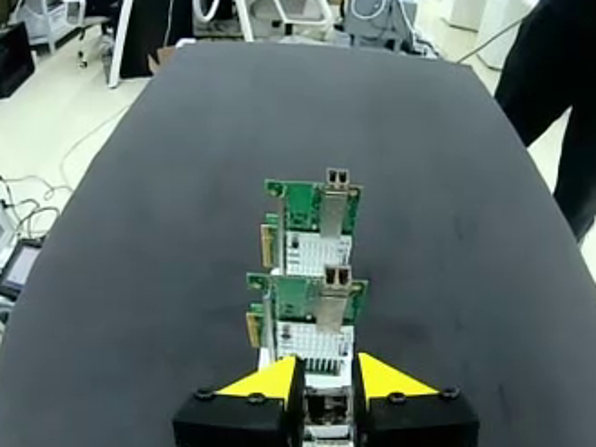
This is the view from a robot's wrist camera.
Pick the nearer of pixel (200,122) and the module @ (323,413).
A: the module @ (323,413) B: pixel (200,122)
A
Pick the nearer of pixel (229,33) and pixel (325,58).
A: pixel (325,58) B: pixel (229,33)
A
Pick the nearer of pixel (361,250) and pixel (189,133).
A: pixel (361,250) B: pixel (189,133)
A
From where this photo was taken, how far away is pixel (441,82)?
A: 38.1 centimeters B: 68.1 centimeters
B
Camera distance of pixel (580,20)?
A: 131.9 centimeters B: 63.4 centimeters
B
